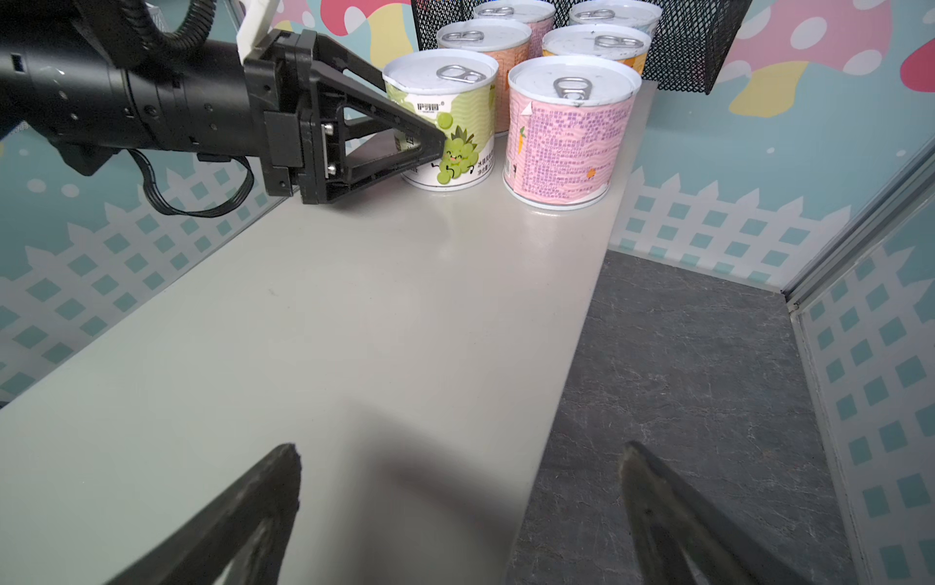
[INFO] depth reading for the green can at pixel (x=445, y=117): 20.2 centimetres
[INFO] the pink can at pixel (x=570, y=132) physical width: 6.6 centimetres
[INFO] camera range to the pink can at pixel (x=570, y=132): 17.9 centimetres
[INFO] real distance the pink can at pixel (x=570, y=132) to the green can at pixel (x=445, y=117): 7.5 centimetres
